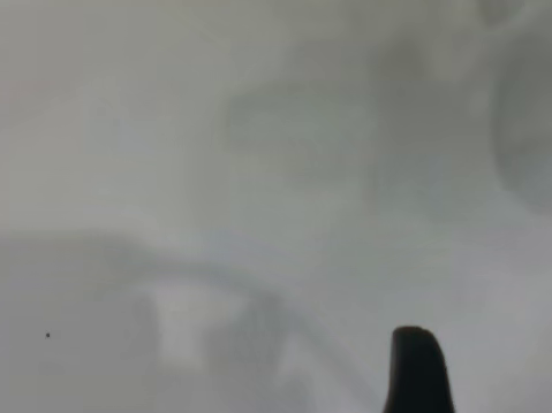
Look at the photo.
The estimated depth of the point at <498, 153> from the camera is 34.2 centimetres.
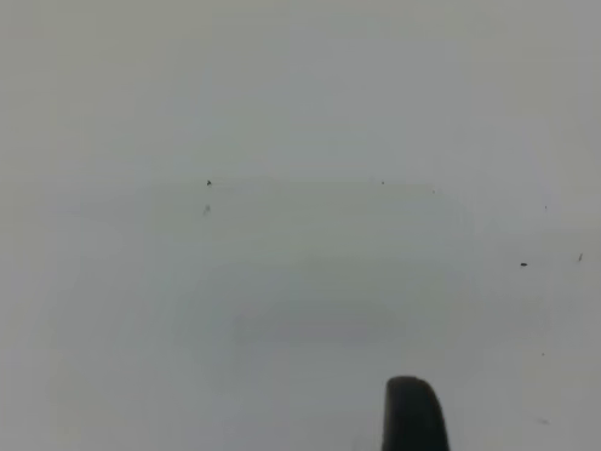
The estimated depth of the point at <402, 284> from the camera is 46.8 centimetres.
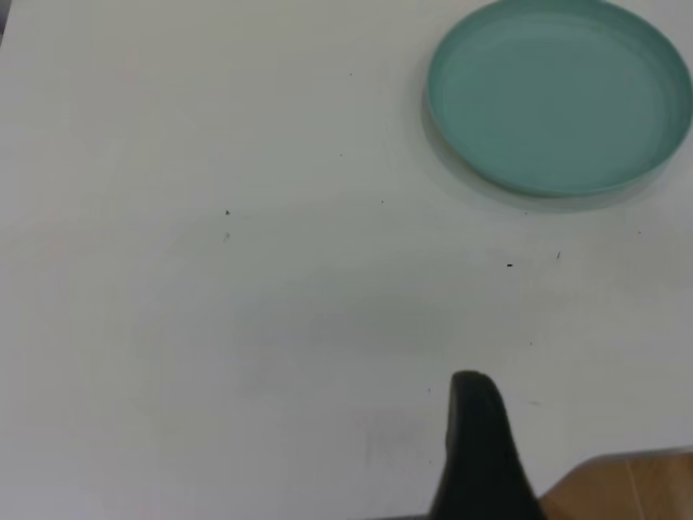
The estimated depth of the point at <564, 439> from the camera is 41.6 centimetres.
